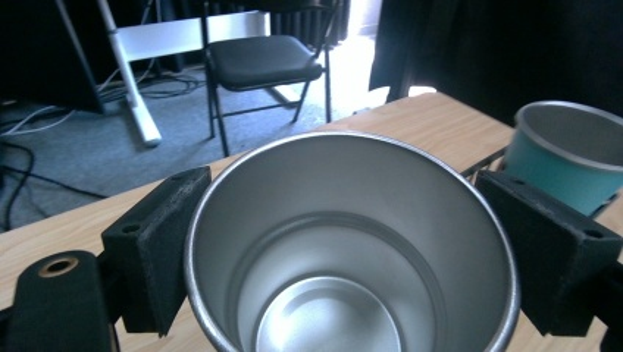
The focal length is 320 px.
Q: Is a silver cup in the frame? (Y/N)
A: Y
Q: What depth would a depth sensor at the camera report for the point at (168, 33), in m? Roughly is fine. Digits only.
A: 1.5
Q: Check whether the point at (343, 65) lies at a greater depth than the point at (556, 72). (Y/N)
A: Y
